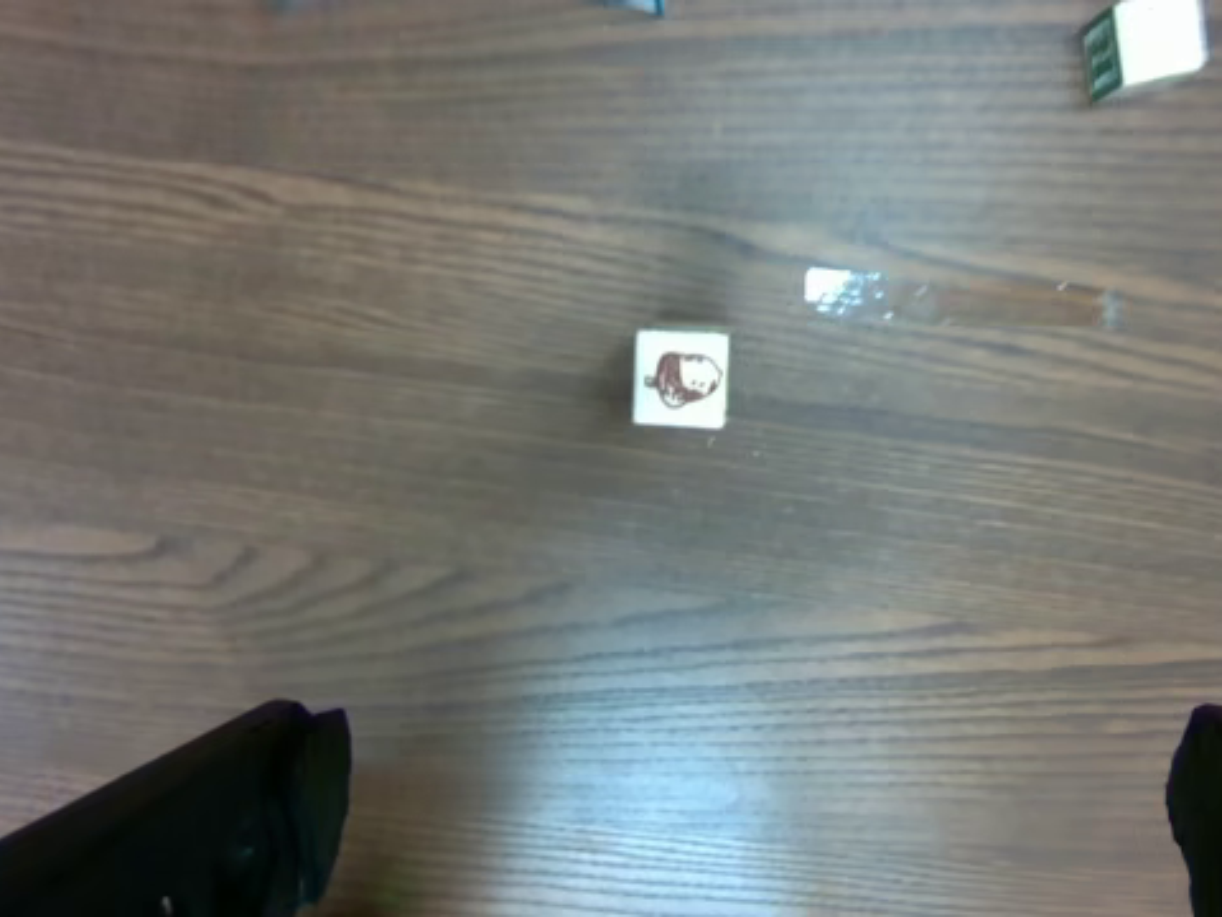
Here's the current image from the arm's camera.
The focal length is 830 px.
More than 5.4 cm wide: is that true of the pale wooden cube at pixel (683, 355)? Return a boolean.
false
